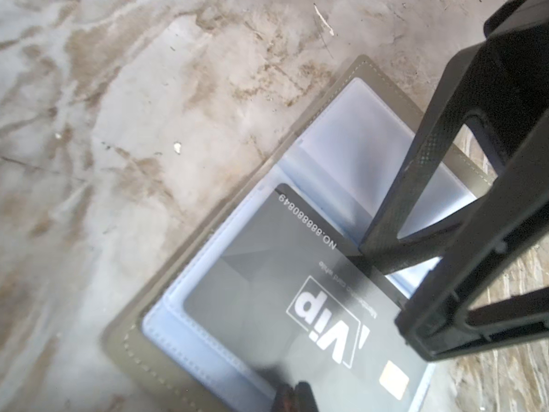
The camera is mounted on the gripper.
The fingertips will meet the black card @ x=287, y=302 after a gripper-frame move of 0.002 m to the left, 0.020 m up and 0.018 m forward.
